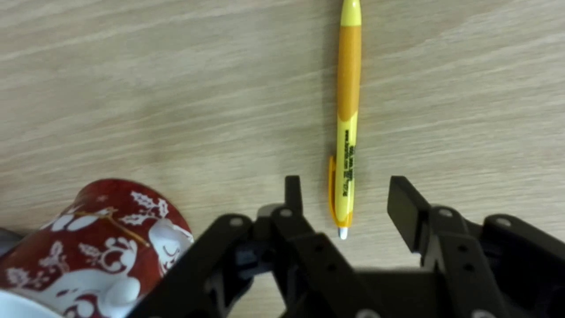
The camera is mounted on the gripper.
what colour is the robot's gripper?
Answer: the gripper is black.
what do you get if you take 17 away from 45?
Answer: it's 28
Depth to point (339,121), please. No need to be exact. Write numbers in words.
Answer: Seventeen centimetres.
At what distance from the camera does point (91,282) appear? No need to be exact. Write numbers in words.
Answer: Fifteen centimetres.
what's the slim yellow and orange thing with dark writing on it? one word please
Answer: pen
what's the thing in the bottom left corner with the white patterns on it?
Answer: a red cup or mug
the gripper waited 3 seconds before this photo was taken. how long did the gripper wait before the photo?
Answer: it waited 3 seconds.
